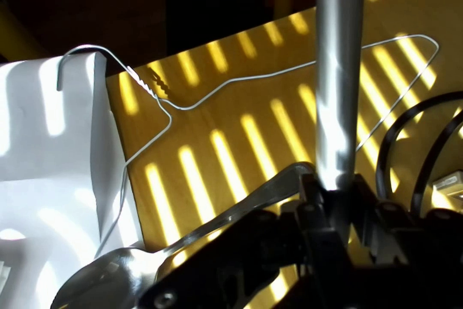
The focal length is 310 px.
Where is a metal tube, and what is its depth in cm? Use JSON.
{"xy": [340, 13], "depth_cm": 11.6}
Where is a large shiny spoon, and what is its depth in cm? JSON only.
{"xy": [107, 286], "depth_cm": 20.5}
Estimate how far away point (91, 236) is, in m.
0.23
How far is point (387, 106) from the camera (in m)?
0.28
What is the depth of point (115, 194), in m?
0.24
